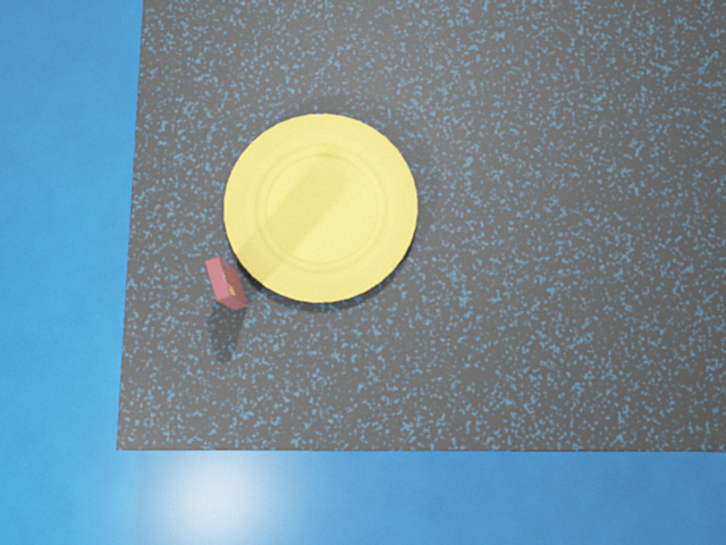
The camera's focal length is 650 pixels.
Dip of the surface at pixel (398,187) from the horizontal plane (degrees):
11
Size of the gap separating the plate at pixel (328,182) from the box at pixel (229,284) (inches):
0.3
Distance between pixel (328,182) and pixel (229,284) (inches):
5.7
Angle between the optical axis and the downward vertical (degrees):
9
